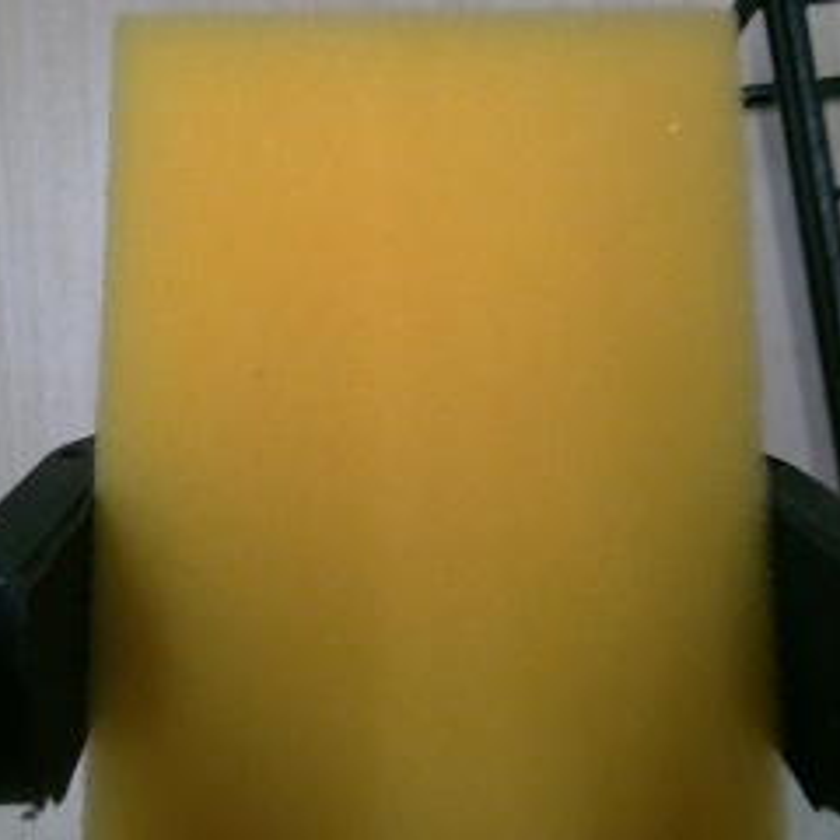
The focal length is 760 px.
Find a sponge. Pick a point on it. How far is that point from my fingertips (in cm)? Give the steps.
Where the fingertips would meet: at (391, 464), depth ≈ 11.2 cm
Sponge: at (432, 638), depth ≈ 6.6 cm
Forward = object depth - fingertip depth = 6.6 - 11.2 = -4.6 cm
Right of the fingertips ≈ 0.0 cm
Down from the fingertips ≈ 1.2 cm
Distance = sqrt(forward^2 + right^2 + down^2) = sqrt((-4.6)^2 + 0.0^2 + 1.2^2) = 4.8 cm
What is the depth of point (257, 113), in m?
0.072
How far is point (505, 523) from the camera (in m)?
0.066
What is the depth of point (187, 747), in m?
0.066
